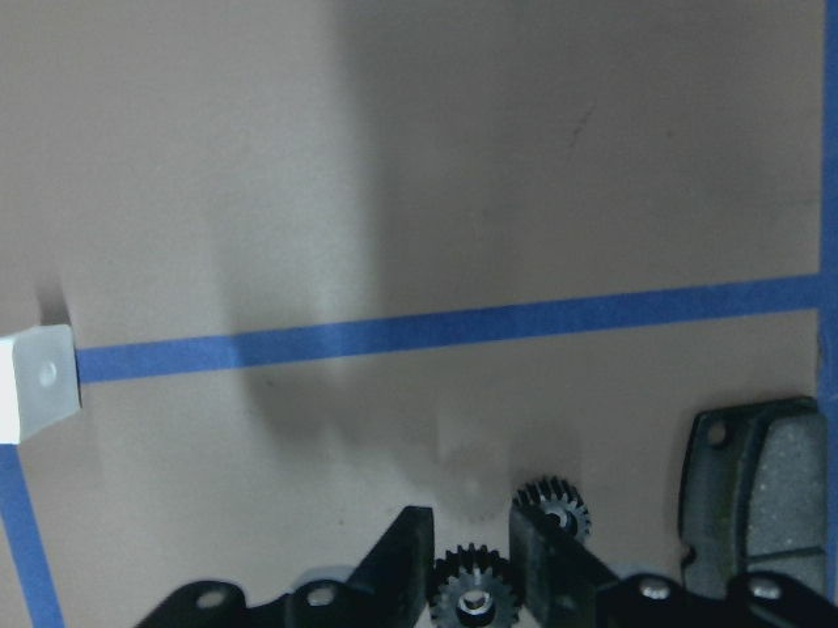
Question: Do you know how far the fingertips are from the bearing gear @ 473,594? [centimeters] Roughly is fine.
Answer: 2 cm

